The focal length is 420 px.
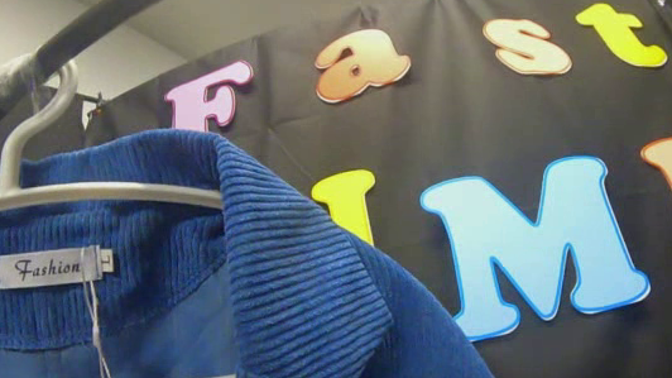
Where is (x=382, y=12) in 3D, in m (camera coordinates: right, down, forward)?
(0.119, -0.534, 0.967)

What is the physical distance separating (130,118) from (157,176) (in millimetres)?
1126

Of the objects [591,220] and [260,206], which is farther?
[591,220]

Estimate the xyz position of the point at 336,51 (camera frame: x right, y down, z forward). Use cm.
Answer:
(0.4, -38.6, 94.0)

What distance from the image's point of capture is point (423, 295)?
17.3 centimetres

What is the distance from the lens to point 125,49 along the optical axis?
223.4 cm

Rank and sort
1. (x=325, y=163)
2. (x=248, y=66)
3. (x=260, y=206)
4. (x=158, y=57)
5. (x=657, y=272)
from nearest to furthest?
(x=260, y=206)
(x=657, y=272)
(x=325, y=163)
(x=248, y=66)
(x=158, y=57)

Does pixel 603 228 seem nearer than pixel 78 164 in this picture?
No

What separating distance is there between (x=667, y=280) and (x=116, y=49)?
2784 mm

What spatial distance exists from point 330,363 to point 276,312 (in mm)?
28

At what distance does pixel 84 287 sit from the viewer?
137mm

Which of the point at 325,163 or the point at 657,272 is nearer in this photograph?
the point at 657,272

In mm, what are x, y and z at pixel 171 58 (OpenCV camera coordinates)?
(-1129, -1120, 2612)

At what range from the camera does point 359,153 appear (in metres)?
0.792

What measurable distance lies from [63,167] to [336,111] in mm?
733

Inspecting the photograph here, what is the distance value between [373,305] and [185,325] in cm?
7.8

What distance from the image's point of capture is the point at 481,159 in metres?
0.705

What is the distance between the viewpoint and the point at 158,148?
0.154 meters

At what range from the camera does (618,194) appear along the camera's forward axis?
1.947 ft

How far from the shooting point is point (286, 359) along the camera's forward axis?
0.114 metres

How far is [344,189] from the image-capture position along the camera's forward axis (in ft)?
2.516

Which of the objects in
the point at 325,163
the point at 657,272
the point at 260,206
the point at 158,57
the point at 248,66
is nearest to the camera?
the point at 260,206

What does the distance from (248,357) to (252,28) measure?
2854mm
